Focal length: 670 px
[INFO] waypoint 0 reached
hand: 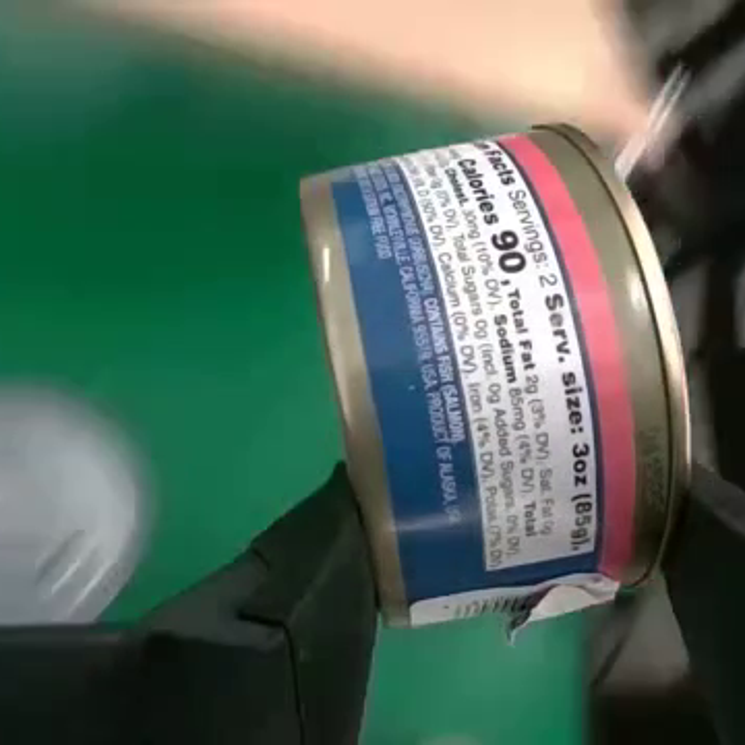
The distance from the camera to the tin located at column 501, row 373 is 8.2 cm.
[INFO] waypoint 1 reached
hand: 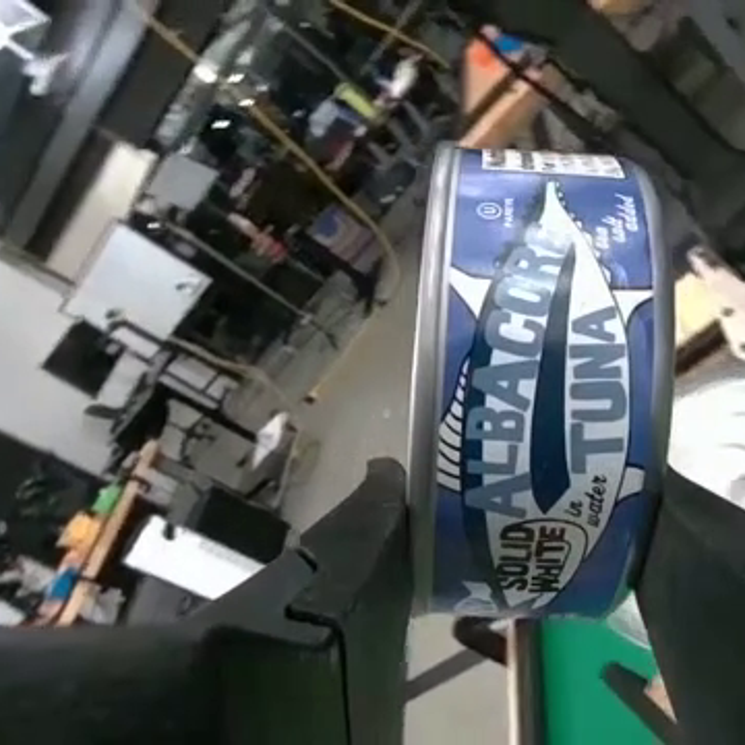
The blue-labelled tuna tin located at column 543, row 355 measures 3.3 cm across.
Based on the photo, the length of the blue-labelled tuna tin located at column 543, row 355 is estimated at 6.9 cm.
